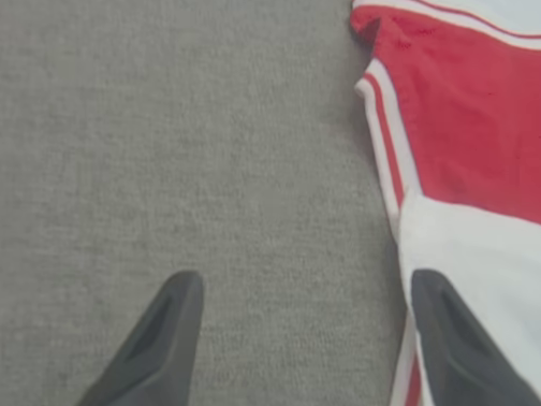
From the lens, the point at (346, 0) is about 24.0 cm away.
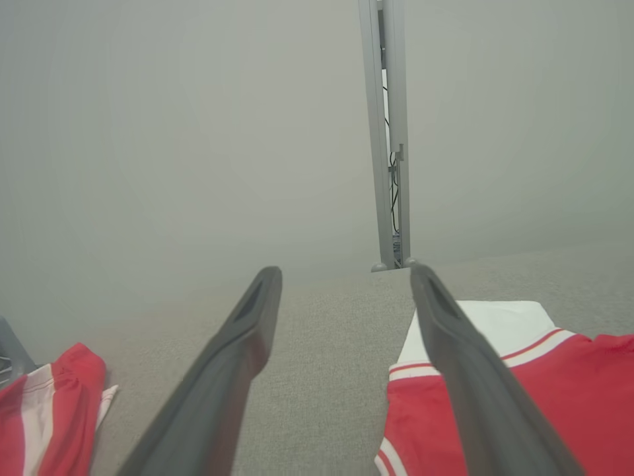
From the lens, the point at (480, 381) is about 6.1 cm away.
